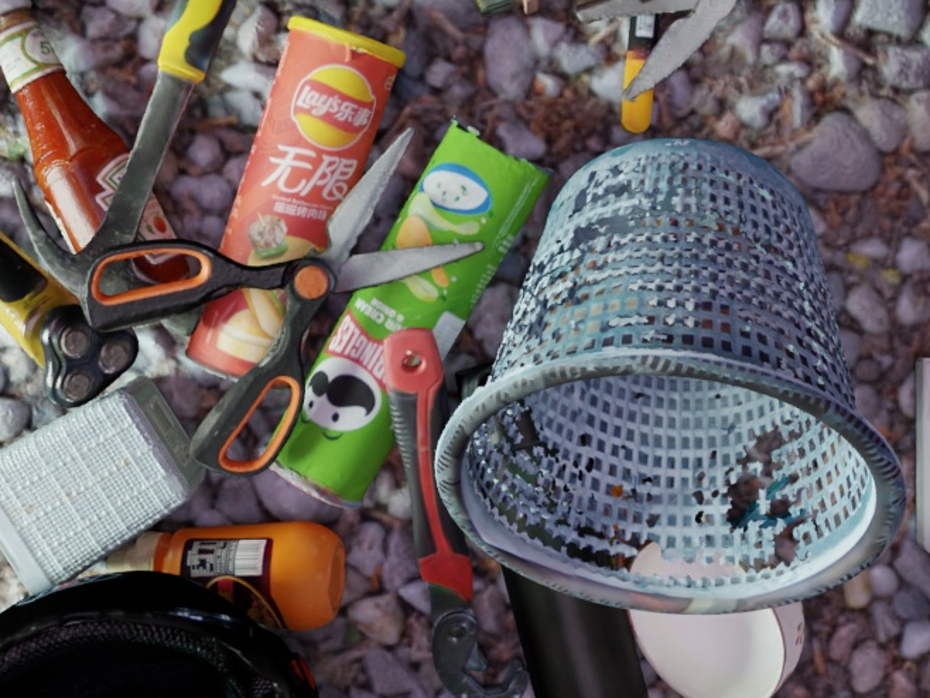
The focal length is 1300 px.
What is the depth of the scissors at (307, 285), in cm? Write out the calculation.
Opposite edges: (191, 456), (481, 244)
True size across the line of sight ≈ 20.2 cm
Size in pixels = sqrt((481 - 191)^2 + (456 - 244)^2) = 359 px
Depth = focal length * true size / size in pixels = 1300 * 20.2 / 359 = 73.1 cm
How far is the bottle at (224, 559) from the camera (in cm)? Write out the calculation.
Opposite edges: (122, 547), (337, 614)
True size across the line of sight ≈ 14.1 cm
Size in pixels = sqrt((337 - 122)^2 + (614 - 547)^2) = 225 px
Depth = focal length * true size / size in pixels = 1300 * 14.1 / 225 = 81.5 cm
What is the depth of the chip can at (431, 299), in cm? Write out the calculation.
Opposite edges: (501, 151), (303, 490)
True size across the line of sight ≈ 23.7 cm
Size in pixels = sqrt((501 - 303)^2 + (490 - 151)^2) = 393 px
Depth = focal length * true size / size in pixels = 1300 * 23.7 / 393 = 78.4 cm
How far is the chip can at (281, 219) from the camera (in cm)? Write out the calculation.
Opposite edges: (347, 31), (236, 378)
True size across the line of sight ≈ 21.8 cm
Size in pixels = sqrt((347 - 236)^2 + (378 - 31)^2) = 364 px
Depth = focal length * true size / size in pixels = 1300 * 21.8 / 364 = 77.9 cm
